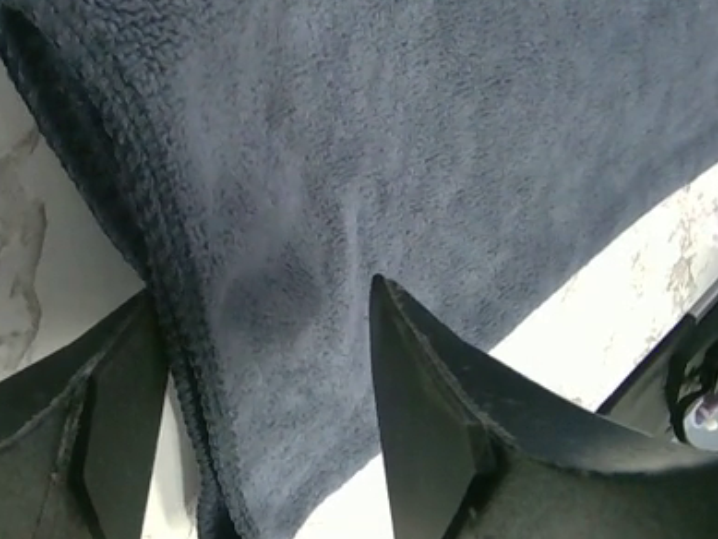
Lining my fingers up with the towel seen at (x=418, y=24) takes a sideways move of 0.03 metres right.
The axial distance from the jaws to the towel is 0.04 metres.
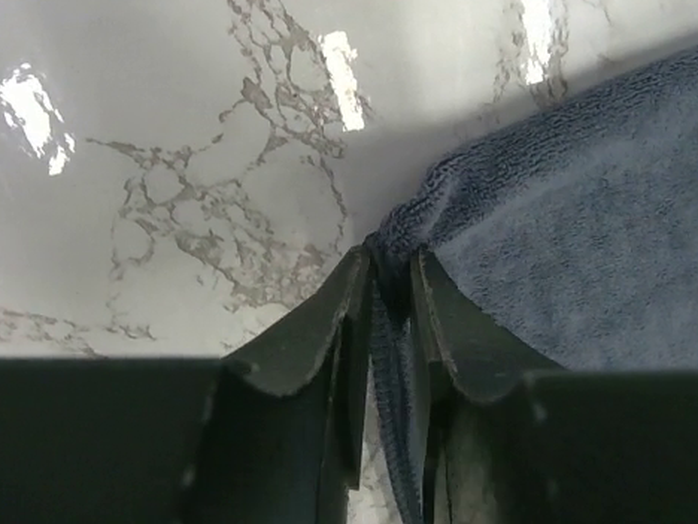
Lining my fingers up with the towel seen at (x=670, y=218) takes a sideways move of 0.10 metres right.
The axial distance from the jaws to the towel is 0.05 metres.
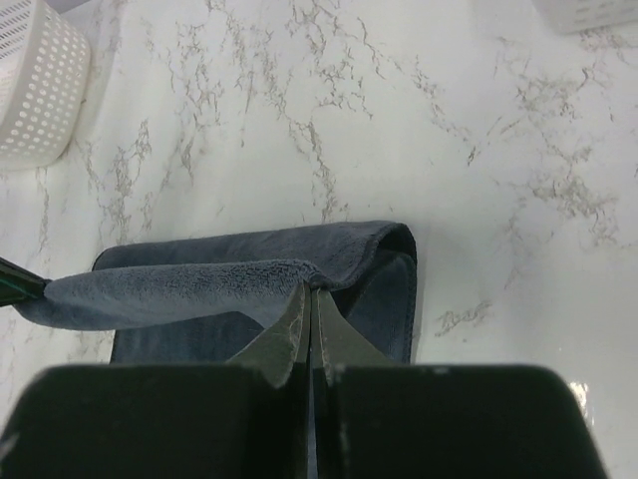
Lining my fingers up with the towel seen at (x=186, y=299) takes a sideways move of 0.07 metres left.
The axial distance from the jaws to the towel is 0.03 metres.
